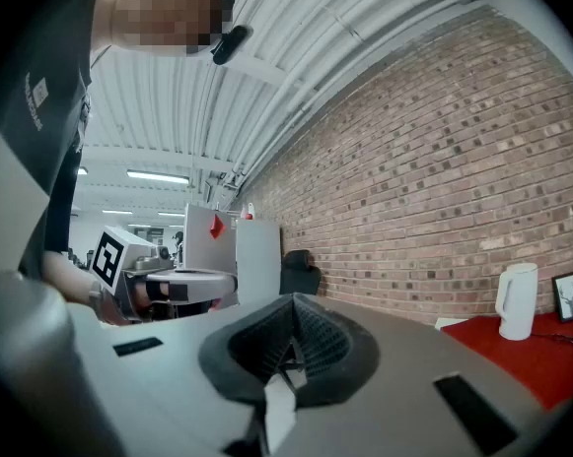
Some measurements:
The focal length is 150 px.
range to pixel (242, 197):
3.291m.
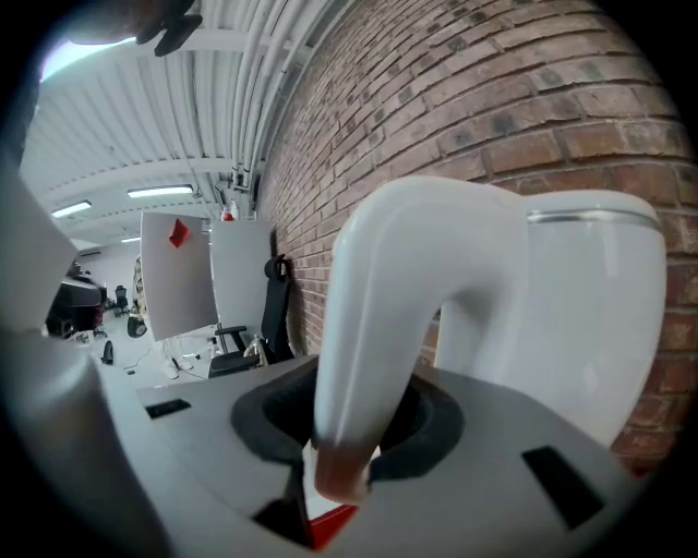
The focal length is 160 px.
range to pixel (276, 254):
1.465m.
